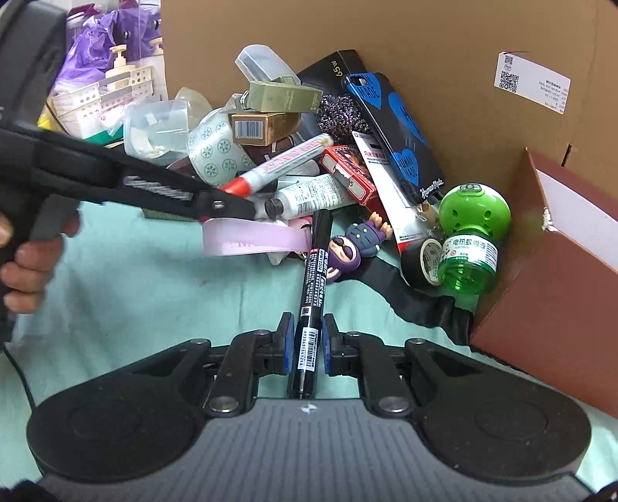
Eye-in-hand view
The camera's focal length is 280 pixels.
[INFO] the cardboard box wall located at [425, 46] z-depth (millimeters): 222
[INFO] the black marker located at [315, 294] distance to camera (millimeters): 149
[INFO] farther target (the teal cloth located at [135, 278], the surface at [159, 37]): surface at [159, 37]
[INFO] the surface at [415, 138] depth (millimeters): 254
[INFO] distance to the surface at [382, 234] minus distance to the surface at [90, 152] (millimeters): 147
